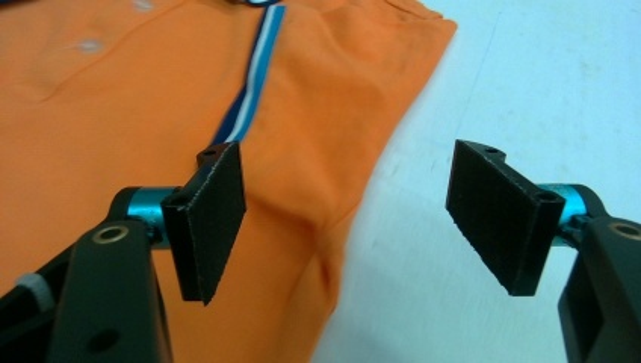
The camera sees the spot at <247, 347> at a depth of 12.7cm.
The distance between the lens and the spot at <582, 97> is 20.3cm.
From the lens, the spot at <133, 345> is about 4.6cm away.
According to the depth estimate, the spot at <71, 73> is 20.4cm from the camera.
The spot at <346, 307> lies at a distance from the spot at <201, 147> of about 10.9cm.
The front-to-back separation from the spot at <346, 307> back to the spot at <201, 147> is 3.9cm.
